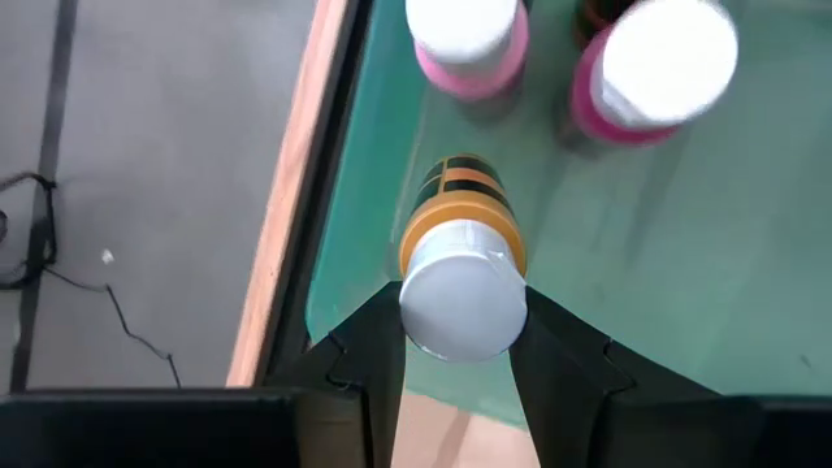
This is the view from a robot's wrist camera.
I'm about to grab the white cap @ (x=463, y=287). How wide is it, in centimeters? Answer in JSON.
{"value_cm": 2.6}
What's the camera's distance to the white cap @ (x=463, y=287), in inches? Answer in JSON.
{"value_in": 3.5}
